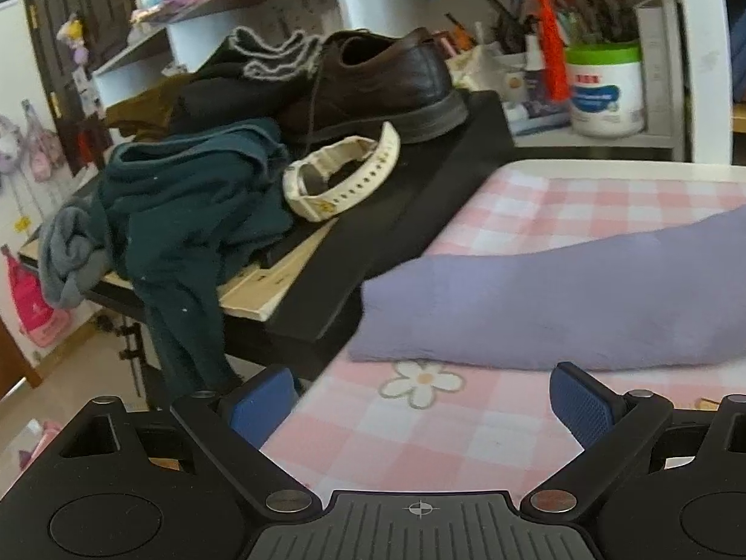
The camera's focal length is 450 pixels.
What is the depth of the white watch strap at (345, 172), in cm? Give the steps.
Real size ≈ 9.5 cm
Opposite edges: (287, 202), (400, 146)
Apparent size = √((400 − 287)² + (202 − 146)²) = 126 px
Distance = focal length × real size / apparent size = 450 × 9.5 / 126 = 33.9 cm
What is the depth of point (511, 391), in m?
0.191
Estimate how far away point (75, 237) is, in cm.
38.8
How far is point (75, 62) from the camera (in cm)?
122.0
